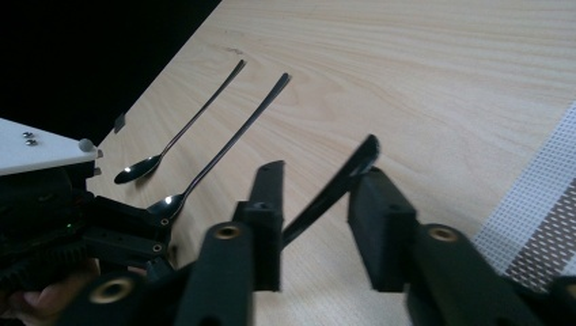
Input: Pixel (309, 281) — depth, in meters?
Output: 0.146 m
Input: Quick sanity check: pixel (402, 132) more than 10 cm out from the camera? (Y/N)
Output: Y
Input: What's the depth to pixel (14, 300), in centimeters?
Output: 18.8 cm
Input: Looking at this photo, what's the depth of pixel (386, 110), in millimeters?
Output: 172 mm
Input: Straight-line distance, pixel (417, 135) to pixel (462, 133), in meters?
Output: 0.020 m
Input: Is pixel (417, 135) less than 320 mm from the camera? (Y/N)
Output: Y
